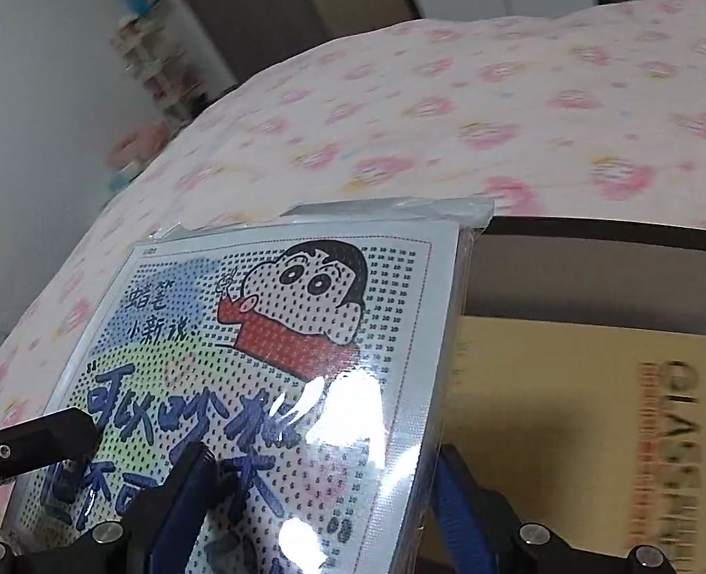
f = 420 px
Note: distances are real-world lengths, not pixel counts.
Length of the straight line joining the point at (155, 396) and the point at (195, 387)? 1.9 centimetres
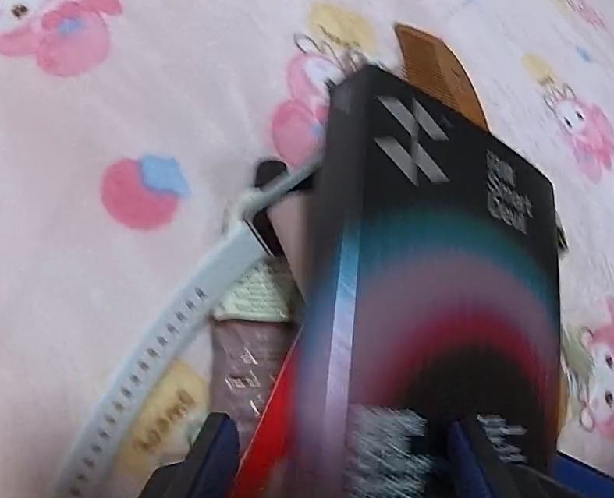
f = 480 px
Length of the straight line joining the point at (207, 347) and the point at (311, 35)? 15.4 centimetres
